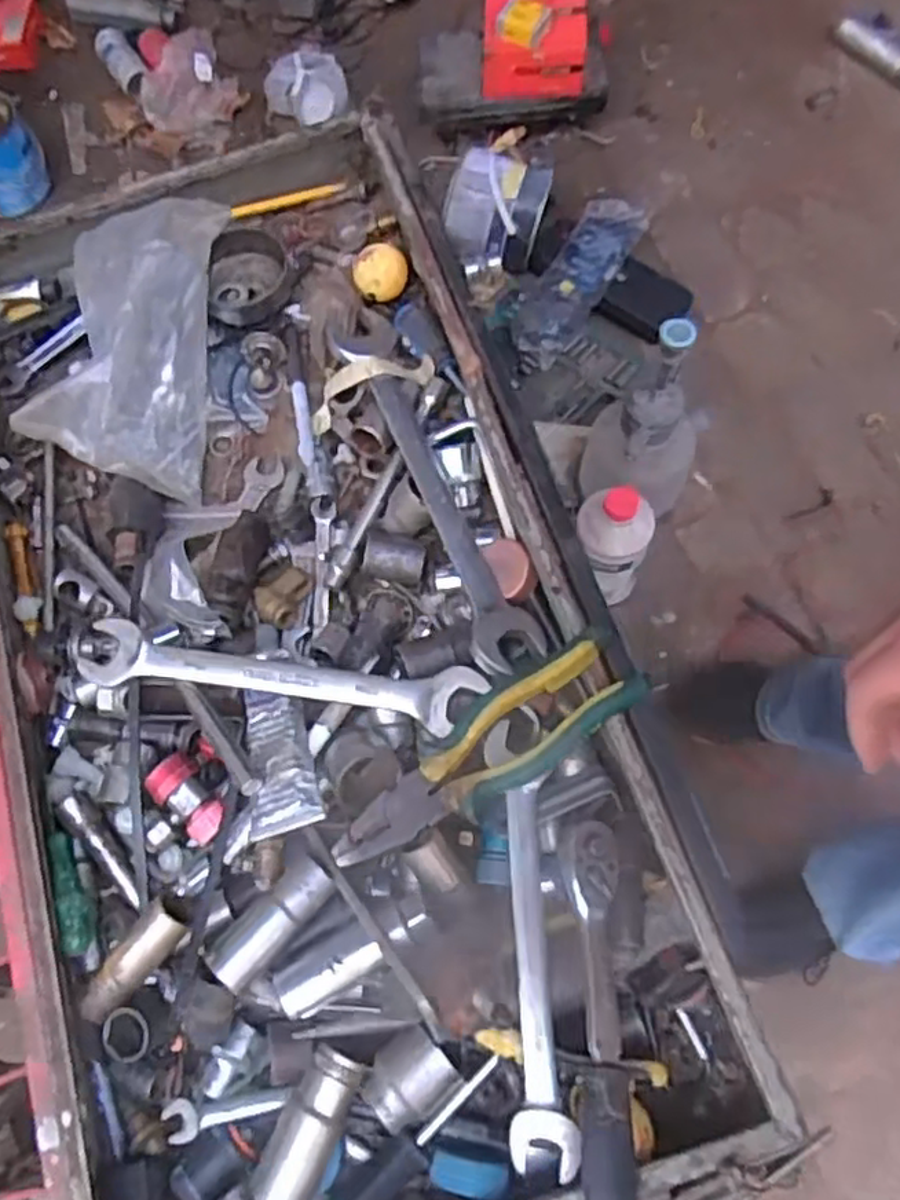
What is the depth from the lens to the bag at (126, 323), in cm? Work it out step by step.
Edges: (180, 197), (151, 490)
Real size across the view ≈ 20.4 cm
Size in the image = √((180 - 151)² + (490 - 197)²) = 294 px
Focal length ≈ 850 px
Depth = focal length × real size / size in the image = 850 × 20.4 / 294 = 59.0 cm
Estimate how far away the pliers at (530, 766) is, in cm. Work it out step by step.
Edges: (338, 862), (598, 644)
Real size across the view ≈ 18.9 cm
Size in the image = √((598 - 338)² + (862 - 644)²) = 339 px
Depth = focal length × real size / size in the image = 850 × 18.9 / 339 = 47.4 cm
